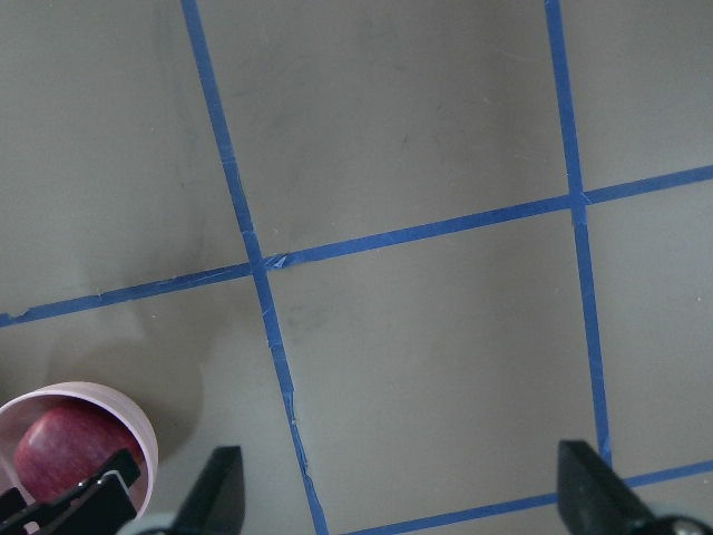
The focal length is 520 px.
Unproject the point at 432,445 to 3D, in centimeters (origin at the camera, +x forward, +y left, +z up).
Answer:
(40.8, -5.9, -13.9)

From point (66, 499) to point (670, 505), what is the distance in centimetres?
44.8

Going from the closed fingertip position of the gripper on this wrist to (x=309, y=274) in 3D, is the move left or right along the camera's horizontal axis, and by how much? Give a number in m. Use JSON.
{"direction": "left", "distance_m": 0.048}

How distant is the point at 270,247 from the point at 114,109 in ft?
0.46

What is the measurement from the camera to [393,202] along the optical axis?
14.49 inches

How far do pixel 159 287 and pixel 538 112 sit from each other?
0.30 meters

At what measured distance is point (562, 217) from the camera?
373mm

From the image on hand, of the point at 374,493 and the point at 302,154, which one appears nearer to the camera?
the point at 302,154

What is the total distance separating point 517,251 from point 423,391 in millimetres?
128

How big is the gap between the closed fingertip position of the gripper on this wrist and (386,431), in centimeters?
25.5

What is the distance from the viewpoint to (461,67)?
0.35 meters

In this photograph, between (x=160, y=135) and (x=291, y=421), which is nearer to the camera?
(x=160, y=135)

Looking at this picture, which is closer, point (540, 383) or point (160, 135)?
point (160, 135)

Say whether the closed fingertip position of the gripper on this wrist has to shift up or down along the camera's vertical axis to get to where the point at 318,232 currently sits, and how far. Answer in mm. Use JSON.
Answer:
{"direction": "up", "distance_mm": 84}

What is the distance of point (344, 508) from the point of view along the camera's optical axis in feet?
1.38

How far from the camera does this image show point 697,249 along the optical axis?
38.0 cm

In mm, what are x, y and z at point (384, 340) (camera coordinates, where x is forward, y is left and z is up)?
(389, -20, -54)

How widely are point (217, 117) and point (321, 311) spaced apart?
0.15 m

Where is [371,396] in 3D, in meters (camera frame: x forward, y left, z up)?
(0.399, -0.010, -0.098)

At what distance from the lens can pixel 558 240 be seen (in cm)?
37.6

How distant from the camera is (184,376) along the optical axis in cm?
39.4

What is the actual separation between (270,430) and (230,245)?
0.15 m

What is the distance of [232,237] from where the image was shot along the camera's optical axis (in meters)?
0.37

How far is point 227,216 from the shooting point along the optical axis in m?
0.37

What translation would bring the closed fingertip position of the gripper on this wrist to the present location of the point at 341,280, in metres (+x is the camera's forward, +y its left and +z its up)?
(0.219, 0.024, 0.050)
